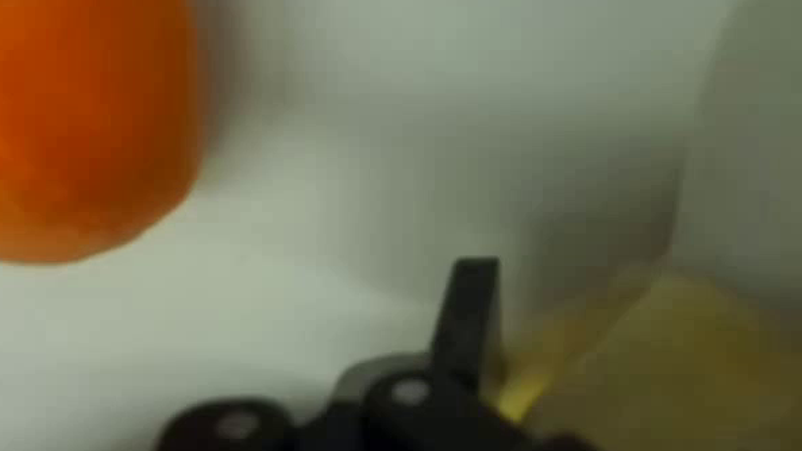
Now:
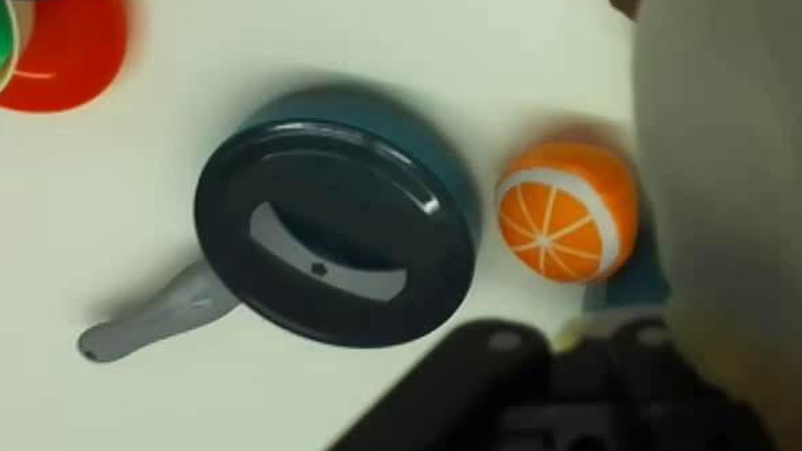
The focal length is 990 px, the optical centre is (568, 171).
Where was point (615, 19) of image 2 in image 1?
out of view
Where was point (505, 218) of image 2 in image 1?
out of view
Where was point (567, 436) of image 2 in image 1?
on the gripper
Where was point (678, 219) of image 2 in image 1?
moved
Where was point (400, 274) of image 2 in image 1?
out of view
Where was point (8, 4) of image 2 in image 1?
out of view
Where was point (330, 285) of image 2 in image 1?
out of view
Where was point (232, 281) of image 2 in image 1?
out of view
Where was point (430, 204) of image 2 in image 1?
out of view
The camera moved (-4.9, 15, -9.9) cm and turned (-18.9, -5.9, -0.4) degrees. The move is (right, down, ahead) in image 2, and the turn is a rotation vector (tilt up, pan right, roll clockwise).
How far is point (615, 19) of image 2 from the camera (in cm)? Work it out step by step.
Same point in image 1: out of view, so can't triangulate
Estimated depth: about 35.6 cm
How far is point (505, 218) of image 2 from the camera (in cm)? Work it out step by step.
Same point in image 1: out of view, so can't triangulate
Estimated depth: about 37.1 cm
